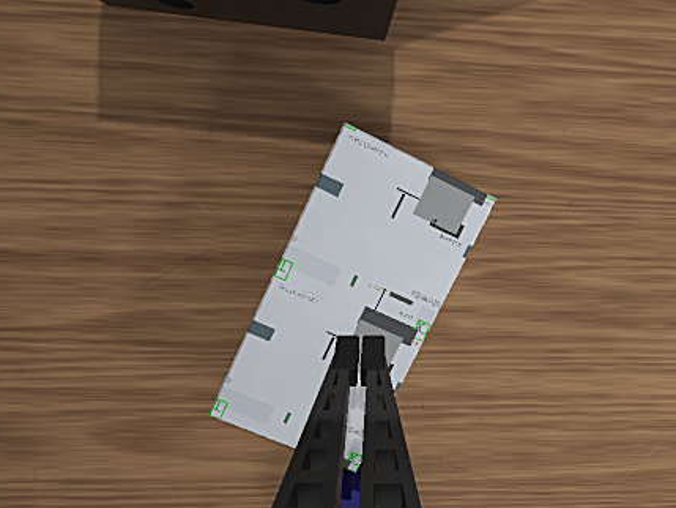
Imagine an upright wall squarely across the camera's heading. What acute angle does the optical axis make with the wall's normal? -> 79°
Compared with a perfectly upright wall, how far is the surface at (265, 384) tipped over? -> 90°
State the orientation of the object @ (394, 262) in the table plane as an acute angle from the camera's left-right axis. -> 65°
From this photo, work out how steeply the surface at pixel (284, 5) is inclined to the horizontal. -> 90°
